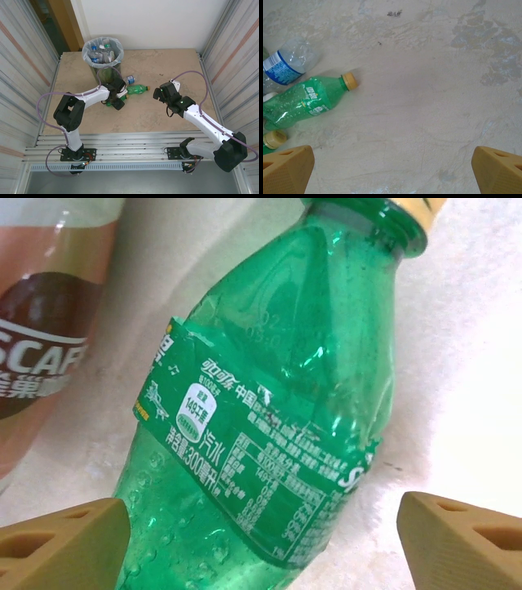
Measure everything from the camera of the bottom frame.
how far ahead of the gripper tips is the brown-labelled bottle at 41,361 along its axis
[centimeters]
1.2 cm
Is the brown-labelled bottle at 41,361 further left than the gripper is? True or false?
true
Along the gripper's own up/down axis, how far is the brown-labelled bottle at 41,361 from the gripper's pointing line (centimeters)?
up 4.1 cm
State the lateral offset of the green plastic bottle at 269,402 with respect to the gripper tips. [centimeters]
right 0.2 cm
